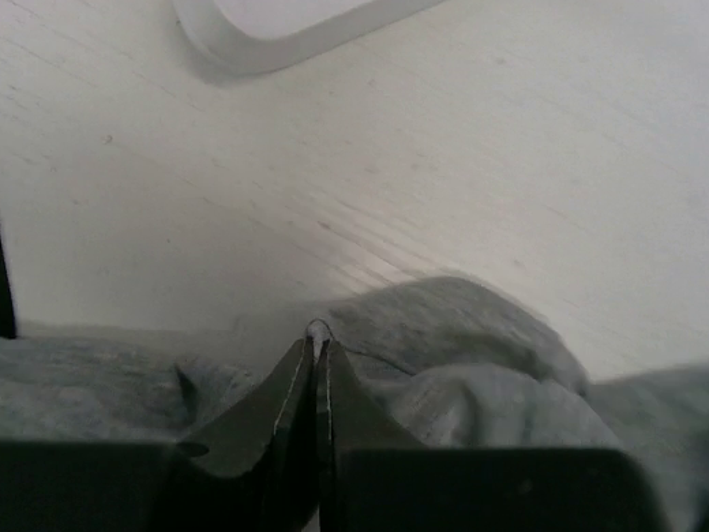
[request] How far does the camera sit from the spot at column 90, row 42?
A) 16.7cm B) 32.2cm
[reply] A
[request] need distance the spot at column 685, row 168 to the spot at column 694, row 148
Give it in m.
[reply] 0.008m
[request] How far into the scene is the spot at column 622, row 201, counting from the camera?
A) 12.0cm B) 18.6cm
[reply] B
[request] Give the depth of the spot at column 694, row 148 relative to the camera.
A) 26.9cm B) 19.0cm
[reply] B
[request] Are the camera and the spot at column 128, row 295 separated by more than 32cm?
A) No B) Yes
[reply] A
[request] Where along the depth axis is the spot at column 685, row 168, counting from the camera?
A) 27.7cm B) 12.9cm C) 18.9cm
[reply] C
